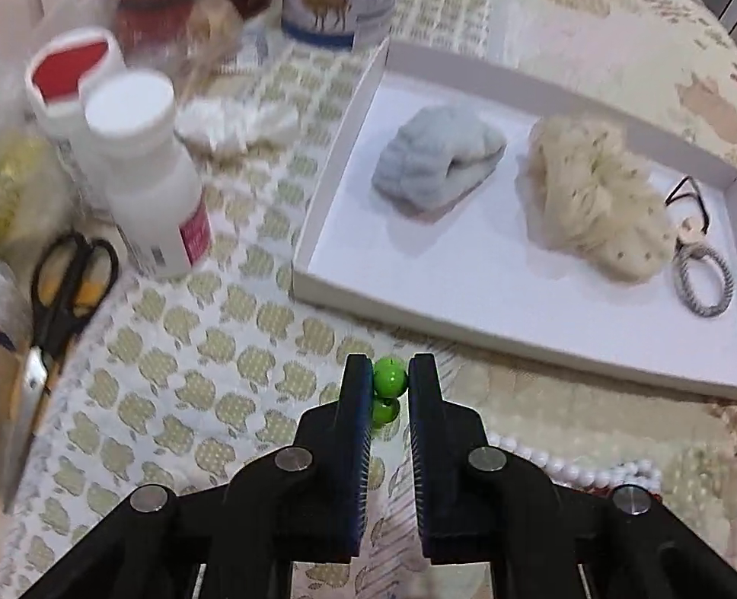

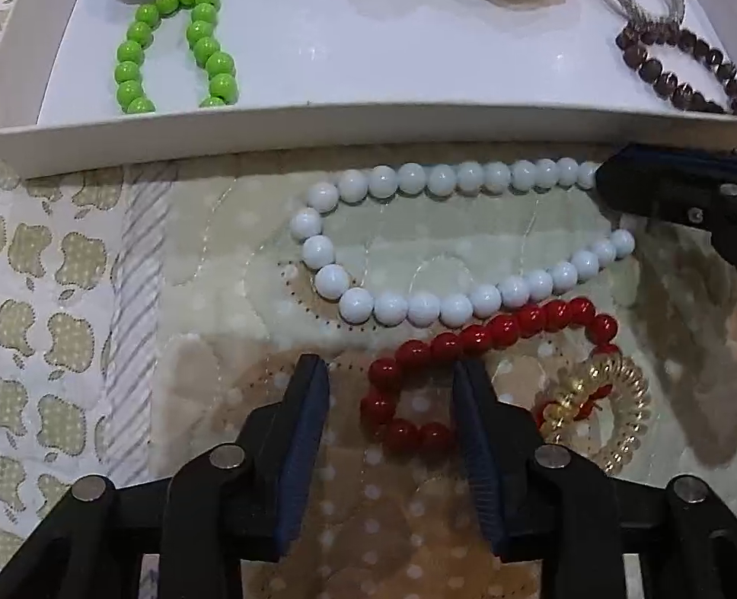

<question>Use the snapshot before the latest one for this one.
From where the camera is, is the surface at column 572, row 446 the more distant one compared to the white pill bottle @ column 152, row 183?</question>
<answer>yes</answer>
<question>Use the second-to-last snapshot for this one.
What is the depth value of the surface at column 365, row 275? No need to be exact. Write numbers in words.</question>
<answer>twenty-six centimetres</answer>
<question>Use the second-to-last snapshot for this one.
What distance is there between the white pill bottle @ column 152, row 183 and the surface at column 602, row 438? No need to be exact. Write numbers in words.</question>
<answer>twenty-seven centimetres</answer>
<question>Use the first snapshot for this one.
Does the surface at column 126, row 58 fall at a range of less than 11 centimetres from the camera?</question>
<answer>no</answer>
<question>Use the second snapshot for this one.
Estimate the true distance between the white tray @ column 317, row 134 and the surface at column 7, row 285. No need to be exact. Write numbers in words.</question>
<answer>twelve centimetres</answer>
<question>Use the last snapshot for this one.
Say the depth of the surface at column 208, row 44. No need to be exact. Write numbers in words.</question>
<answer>fourteen centimetres</answer>
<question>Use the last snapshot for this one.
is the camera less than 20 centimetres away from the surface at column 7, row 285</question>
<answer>yes</answer>
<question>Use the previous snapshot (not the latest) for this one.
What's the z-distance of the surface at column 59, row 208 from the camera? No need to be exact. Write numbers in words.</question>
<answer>twenty-three centimetres</answer>
